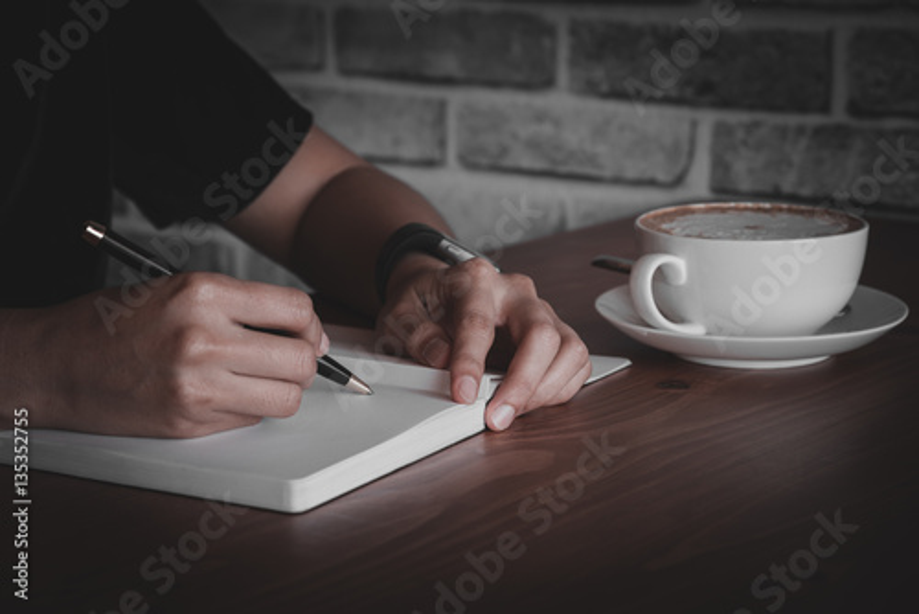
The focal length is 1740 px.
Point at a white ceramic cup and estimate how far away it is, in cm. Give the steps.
Location: (745, 267)
Edges: (631, 274), (862, 261)
Size in the image = √((862 - 631)² + (274 - 261)²) = 231 px
Physical size ≈ 11.1 cm
Depth = focal length × physical size / size in the image = 1740 × 11.1 / 231 = 83.6 cm
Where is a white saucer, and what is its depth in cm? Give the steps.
Location: (765, 348)
Edges: (614, 326), (905, 318)
Size in the image = √((905 - 614)² + (326 - 318)²) = 291 px
Physical size ≈ 13.9 cm
Depth = focal length × physical size / size in the image = 1740 × 13.9 / 291 = 83.1 cm
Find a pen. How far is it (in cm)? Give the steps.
Location: (164, 271)
Edges: (83, 230), (370, 392)
Size in the image = √((370 - 83)² + (392 - 230)²) = 330 px
Physical size ≈ 14.7 cm
Depth = focal length × physical size / size in the image = 1740 × 14.7 / 330 = 77.5 cm
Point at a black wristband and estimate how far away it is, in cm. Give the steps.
Location: (418, 245)
Edges: (377, 261), (480, 254)
Size in the image = √((480 - 377)² + (261 - 254)²) = 103 px
Physical size ≈ 5.5 cm
Depth = focal length × physical size / size in the image = 1740 × 5.5 / 103 = 92.9 cm
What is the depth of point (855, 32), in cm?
116.5
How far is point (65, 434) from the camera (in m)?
0.73
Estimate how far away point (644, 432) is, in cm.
75.7
